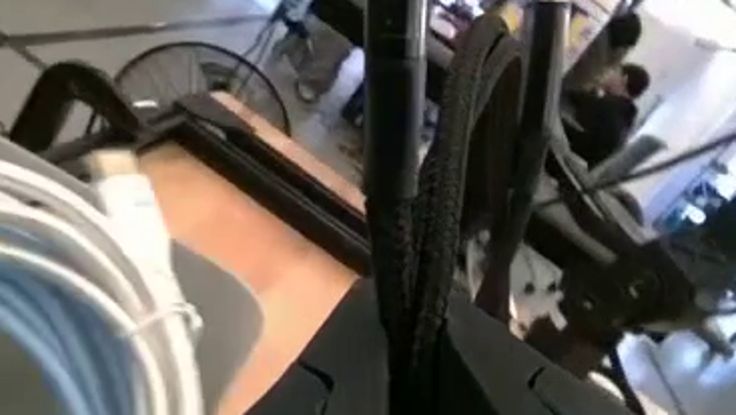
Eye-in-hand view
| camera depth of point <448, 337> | 8.4cm. |
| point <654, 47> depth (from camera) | 439.1cm. |
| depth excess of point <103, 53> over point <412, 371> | 281.8cm. |
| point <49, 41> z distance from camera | 267.9cm. |
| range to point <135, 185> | 20.4cm. |
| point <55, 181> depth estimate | 17.9cm. |
